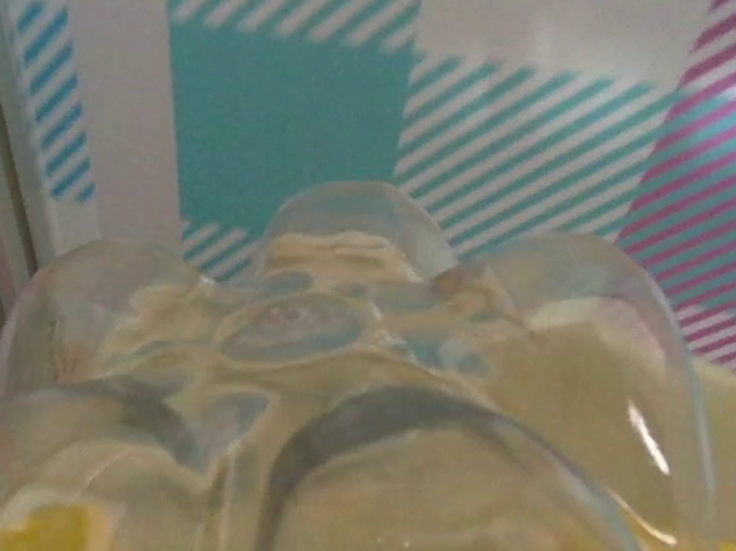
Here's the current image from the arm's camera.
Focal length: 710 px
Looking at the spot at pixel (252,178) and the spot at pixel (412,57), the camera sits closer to the spot at pixel (412,57).
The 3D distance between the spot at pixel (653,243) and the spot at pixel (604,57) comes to 0.078m.
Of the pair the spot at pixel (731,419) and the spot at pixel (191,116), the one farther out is the spot at pixel (191,116).
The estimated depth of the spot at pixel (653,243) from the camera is 0.277m.
